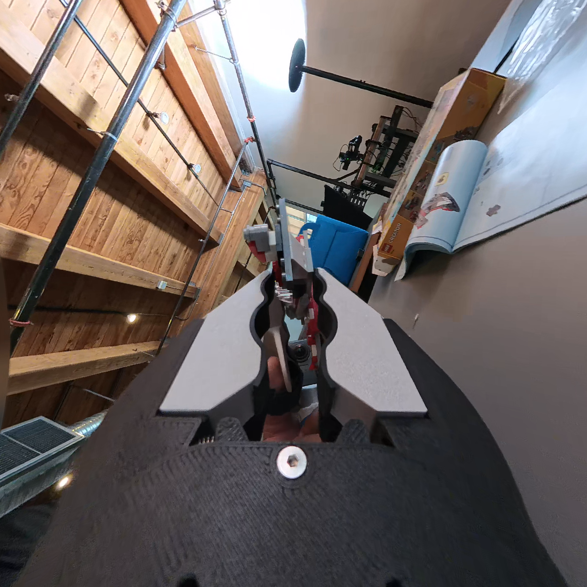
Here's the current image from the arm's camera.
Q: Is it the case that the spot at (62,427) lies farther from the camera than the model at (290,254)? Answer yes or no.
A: Yes
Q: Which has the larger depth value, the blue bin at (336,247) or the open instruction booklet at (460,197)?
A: The blue bin
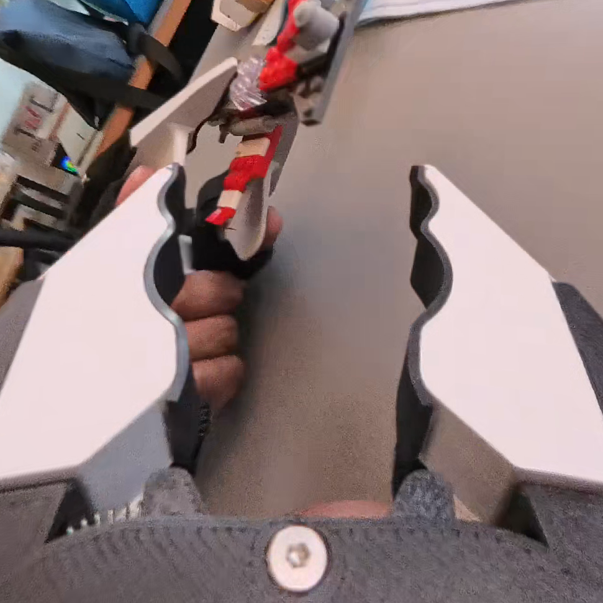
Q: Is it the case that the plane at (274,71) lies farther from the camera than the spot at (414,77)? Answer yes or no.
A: No
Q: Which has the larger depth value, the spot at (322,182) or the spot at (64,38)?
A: The spot at (64,38)
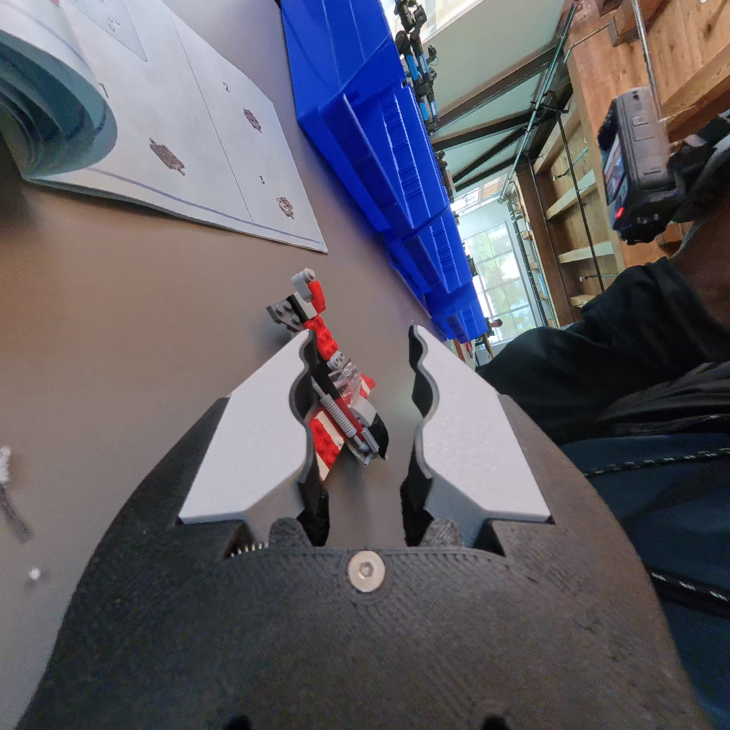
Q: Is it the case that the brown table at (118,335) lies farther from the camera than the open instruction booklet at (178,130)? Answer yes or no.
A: No
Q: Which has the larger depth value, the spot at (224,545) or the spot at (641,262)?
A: The spot at (641,262)
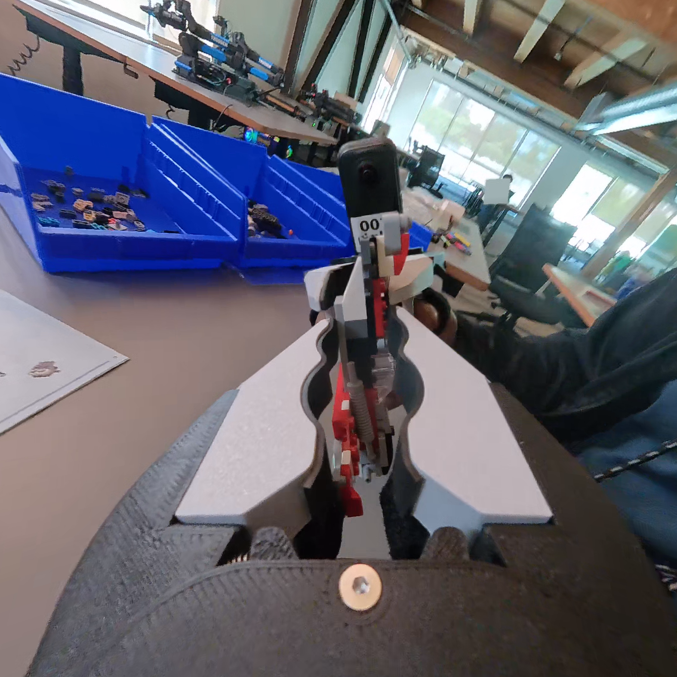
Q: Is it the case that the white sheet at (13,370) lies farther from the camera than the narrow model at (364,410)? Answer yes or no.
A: Yes
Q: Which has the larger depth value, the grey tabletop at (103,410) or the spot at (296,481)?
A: The grey tabletop at (103,410)
